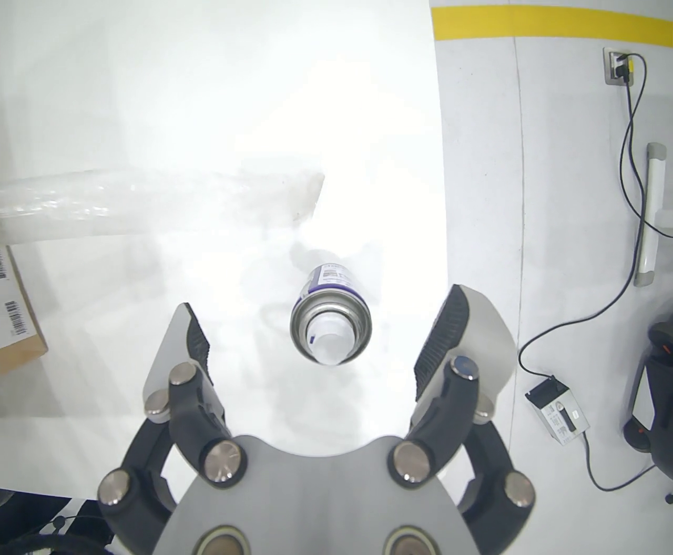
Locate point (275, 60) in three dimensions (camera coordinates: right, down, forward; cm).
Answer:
(-4.3, -16.8, 18.7)

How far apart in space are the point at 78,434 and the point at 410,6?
53.1 cm

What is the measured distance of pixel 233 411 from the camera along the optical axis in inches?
10.15

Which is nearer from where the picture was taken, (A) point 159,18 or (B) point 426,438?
(B) point 426,438

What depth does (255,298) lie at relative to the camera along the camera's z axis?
0.230 meters

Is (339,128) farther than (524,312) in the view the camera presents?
No

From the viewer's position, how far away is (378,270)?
0.732 feet

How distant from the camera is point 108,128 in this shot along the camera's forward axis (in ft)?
0.649

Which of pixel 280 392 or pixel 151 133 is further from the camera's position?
pixel 280 392

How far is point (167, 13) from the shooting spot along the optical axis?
177mm

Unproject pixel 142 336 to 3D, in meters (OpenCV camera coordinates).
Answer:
(-0.181, 0.056, 0.240)

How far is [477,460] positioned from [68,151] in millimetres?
341

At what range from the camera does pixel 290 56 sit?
0.186 metres

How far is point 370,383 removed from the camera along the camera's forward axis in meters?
0.248

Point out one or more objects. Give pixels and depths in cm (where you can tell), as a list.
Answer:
- small black power adapter [559, 411]: 78.7 cm
- grey floor socket [621, 66]
- thin black cable [629, 132]

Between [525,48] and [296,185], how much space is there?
1040 mm

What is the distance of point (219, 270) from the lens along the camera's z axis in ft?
0.738

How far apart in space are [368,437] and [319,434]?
0.164 ft
